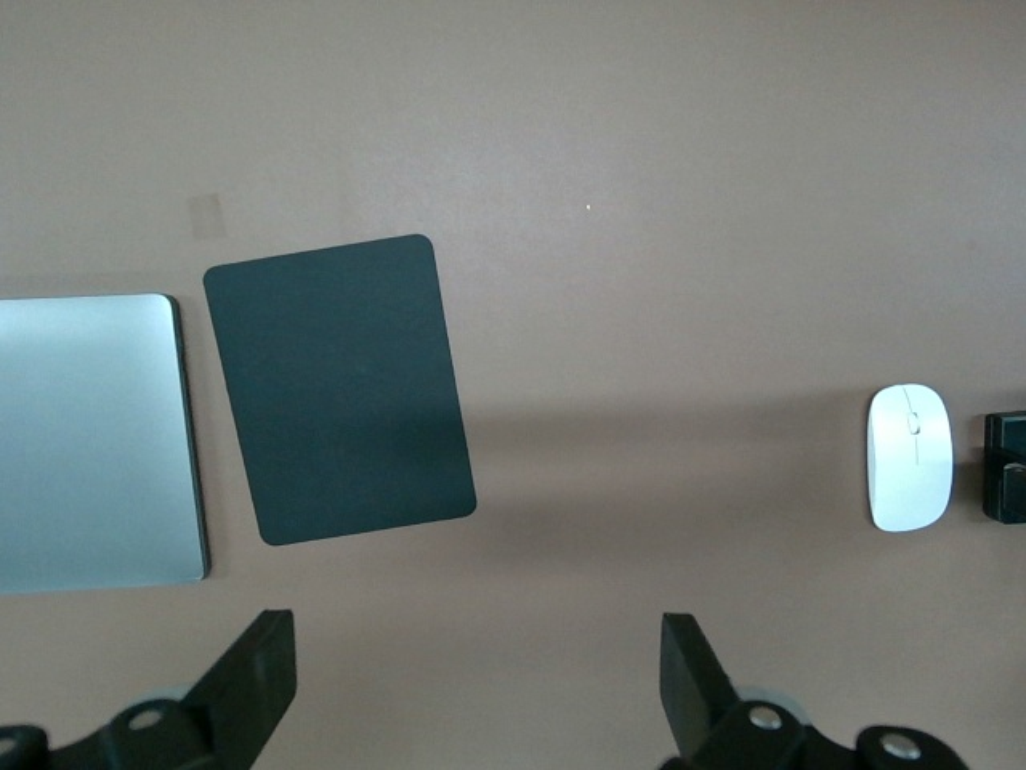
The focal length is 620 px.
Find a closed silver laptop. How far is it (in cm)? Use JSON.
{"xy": [90, 441], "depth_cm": 43.6}
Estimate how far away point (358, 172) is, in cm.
42.8
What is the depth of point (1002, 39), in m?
0.430
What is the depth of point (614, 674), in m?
0.487
